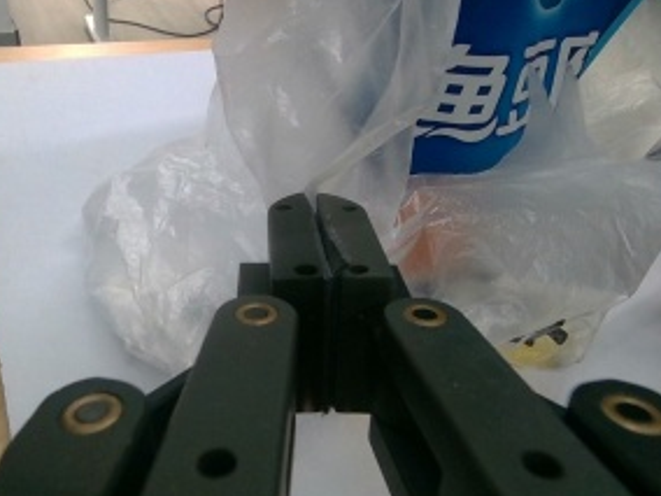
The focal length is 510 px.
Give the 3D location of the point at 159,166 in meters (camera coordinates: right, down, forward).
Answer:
(-0.107, -0.051, 0.305)

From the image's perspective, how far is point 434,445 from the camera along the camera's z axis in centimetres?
6.3

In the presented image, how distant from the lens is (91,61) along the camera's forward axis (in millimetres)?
413

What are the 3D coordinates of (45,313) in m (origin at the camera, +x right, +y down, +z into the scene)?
(-0.147, 0.034, 0.246)

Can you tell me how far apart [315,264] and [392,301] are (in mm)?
16

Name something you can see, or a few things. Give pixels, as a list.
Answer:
- blue pouch (527, 64)

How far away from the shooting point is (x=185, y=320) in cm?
24.9

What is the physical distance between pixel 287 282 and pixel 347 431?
17.9 centimetres

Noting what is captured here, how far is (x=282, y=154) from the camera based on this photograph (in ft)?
0.50

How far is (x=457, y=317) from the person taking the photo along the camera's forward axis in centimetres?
8.0

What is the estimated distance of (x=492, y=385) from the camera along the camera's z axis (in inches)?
2.54

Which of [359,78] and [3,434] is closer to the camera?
[359,78]

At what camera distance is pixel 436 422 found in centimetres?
6.2

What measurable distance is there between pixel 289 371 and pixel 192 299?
0.664 ft

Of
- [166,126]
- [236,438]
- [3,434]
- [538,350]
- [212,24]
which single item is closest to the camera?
[236,438]

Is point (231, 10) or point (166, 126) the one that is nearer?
point (231, 10)

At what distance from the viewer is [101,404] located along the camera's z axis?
0.06 metres

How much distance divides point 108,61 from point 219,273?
0.27m
